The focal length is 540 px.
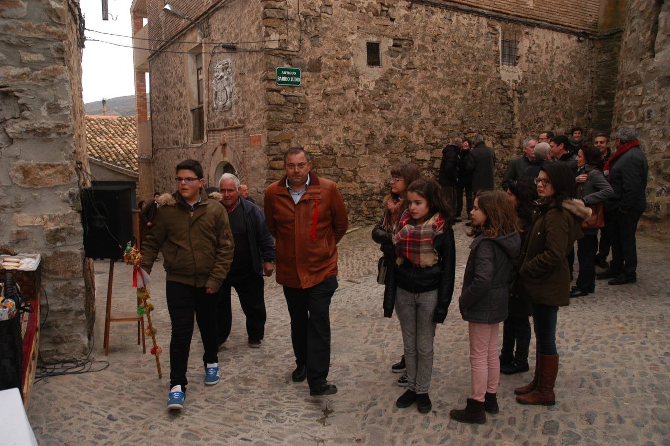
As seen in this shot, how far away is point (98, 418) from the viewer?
3.73 meters

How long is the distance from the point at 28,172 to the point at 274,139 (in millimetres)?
6003

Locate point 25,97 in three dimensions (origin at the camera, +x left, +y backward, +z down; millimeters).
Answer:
(2479, -4348, -1007)

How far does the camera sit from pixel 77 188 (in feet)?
15.0

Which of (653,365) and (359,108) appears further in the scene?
(359,108)

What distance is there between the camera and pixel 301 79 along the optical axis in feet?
33.7

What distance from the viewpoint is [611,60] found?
14125mm

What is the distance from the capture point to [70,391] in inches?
161

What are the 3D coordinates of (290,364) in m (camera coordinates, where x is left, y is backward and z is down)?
(0.39, -4.80, 1.26)

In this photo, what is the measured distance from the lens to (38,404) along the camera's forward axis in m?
3.82

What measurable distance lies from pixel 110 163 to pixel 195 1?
951 centimetres

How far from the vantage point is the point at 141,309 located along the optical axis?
4.55 meters

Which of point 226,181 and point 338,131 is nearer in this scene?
point 226,181

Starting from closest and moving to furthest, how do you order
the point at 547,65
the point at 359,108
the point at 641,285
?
the point at 641,285 → the point at 359,108 → the point at 547,65

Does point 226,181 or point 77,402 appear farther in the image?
point 226,181

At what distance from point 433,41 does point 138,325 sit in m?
9.06

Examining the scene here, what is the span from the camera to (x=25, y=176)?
440 cm

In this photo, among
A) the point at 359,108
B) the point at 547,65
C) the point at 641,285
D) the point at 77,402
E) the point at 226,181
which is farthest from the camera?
the point at 547,65

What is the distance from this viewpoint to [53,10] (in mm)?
4371

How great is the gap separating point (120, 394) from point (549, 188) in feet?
11.4

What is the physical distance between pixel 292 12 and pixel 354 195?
3.71 metres

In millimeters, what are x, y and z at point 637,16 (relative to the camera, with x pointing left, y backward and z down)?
(-5399, -9688, -3687)

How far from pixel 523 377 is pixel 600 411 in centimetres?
67
